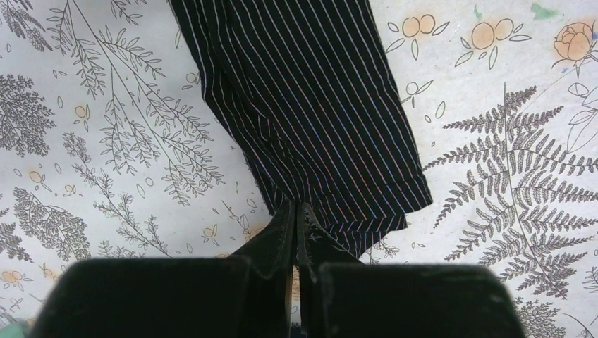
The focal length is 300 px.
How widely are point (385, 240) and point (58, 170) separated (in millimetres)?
240

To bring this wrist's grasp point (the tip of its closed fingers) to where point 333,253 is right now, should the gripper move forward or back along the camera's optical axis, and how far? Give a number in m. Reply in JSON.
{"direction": "back", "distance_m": 0.065}

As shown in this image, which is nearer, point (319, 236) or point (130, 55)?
point (319, 236)

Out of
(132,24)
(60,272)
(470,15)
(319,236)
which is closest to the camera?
(319,236)

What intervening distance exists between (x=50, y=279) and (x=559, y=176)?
0.397 meters

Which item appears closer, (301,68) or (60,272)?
(301,68)

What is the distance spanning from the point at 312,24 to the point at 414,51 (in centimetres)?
5.7

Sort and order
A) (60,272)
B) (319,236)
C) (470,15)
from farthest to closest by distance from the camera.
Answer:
(60,272) > (470,15) > (319,236)

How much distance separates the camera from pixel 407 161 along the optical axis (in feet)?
0.604

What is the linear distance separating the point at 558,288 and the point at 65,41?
1.182 ft

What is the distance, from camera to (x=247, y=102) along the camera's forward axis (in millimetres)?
182

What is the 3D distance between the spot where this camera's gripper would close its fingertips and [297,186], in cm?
5.1

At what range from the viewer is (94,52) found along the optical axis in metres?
0.181

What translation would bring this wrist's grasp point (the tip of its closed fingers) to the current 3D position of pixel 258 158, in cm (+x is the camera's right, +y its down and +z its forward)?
(-2.5, -2.8, 4.5)

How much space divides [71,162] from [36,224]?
2.95 inches

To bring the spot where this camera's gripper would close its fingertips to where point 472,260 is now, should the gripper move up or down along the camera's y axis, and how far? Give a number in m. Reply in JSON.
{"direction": "down", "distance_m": 0.042}

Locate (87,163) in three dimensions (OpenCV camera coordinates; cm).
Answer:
(-15.1, -0.6, 21.3)

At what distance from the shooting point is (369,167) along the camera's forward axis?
18.8 cm

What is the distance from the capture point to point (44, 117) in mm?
203

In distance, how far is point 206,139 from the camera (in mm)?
195

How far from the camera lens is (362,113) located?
0.176 meters

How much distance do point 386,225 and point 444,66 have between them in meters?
0.103

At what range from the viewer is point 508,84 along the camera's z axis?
0.162 m

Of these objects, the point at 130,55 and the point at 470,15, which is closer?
the point at 470,15

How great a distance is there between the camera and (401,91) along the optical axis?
0.558 ft

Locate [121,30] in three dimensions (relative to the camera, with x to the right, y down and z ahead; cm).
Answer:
(-10.4, -8.2, 17.4)

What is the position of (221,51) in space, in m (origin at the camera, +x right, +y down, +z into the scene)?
(-0.045, -0.069, 0.172)
